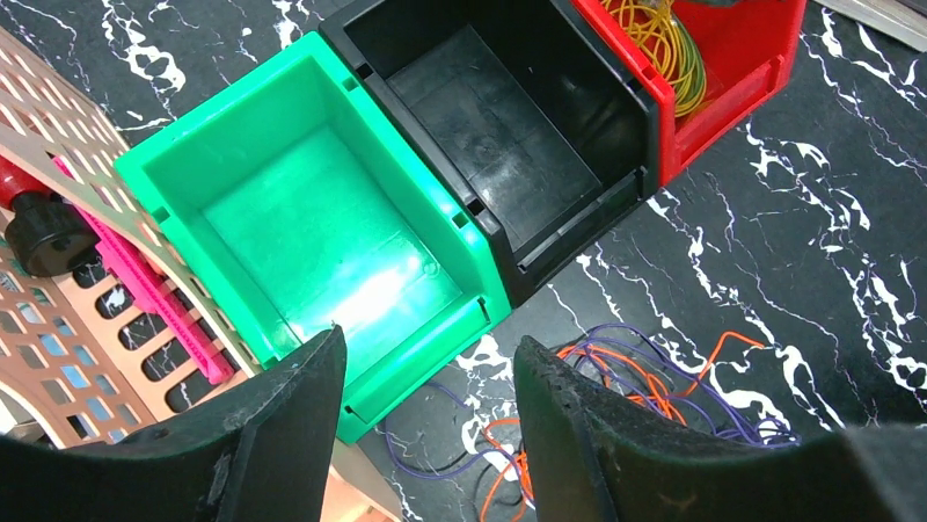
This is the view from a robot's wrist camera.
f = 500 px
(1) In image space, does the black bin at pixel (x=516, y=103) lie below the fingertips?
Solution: No.
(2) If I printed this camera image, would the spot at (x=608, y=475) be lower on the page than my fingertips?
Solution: Yes.
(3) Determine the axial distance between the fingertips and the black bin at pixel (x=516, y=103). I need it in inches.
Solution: 9.0 inches.
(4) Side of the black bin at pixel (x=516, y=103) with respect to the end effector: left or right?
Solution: Right.
